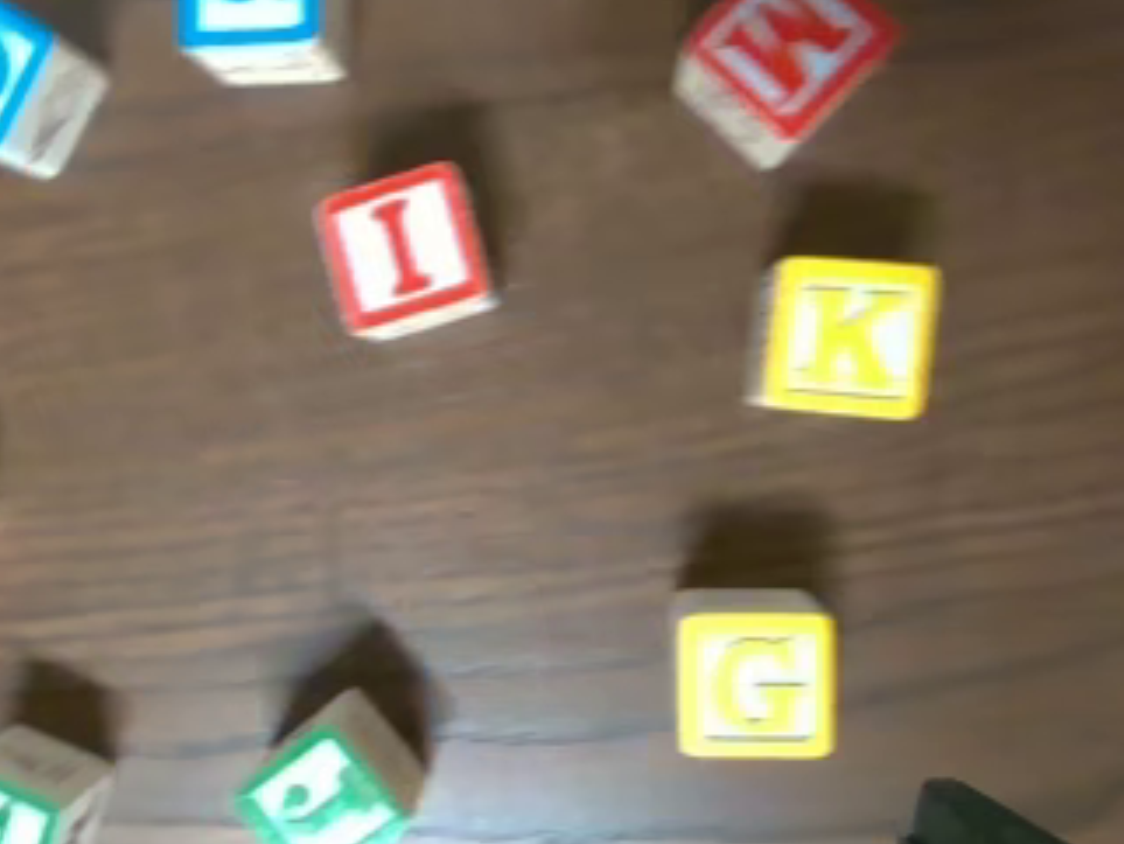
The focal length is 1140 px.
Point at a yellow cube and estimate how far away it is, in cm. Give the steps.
Location: (849, 334)
Edges: (760, 328), (934, 345)
Apparent size = sqrt((934 - 760)**2 + (345 - 328)**2) = 175 px
True size ~ 3.4 cm
Depth = focal length * true size / apparent size = 1140 * 3.4 / 175 = 22.1 cm
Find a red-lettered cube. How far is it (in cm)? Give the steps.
Location: (397, 229)
Edges: (329, 275), (477, 232)
Apparent size = sqrt((477 - 329)**2 + (275 - 232)**2) = 154 px
True size ~ 3.3 cm
Depth = focal length * true size / apparent size = 1140 * 3.3 / 154 = 24.4 cm
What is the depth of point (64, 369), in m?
0.29
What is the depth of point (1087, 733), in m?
0.25
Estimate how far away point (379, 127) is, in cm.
26.8
